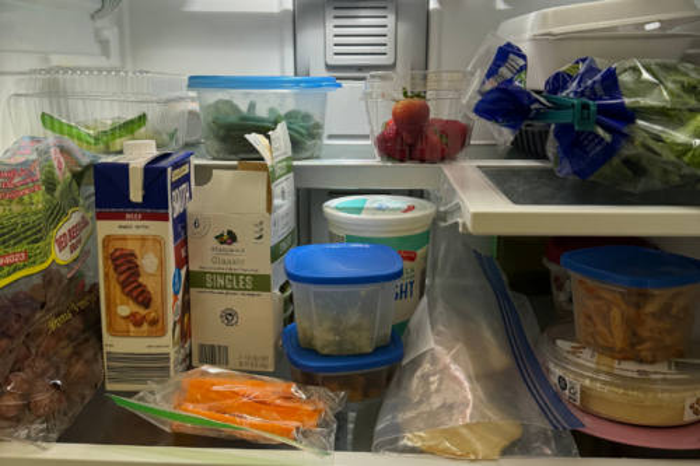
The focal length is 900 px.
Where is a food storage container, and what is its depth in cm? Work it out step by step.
Pixel: (101, 107)
Edge pixels: (9, 102), (186, 111)
Apparent size = sqrt((186 - 9)^2 + (111 - 102)^2) = 177 px
True size ≈ 17.3 cm
Depth = focal length * true size / apparent size = 900 * 17.3 / 177 = 88.0 cm
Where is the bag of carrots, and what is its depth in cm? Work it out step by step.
Pixel: (242, 407)
Edge pixels: (114, 396), (335, 419)
Apparent size = sqrt((335 - 114)^2 + (419 - 396)^2) = 222 px
True size ≈ 17.3 cm
Depth = focal length * true size / apparent size = 900 * 17.3 / 222 = 70.1 cm
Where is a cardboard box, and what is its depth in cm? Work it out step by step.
Pixel: (241, 258)
Edge pixels: (227, 367), (258, 135)
Apparent size = sqrt((258 - 227)^2 + (367 - 135)^2) = 234 px
True size ≈ 20.0 cm
Depth = focal length * true size / apparent size = 900 * 20.0 / 234 = 76.9 cm
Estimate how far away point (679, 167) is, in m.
0.684
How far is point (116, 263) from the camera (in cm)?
73.2
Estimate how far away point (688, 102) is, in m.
0.698
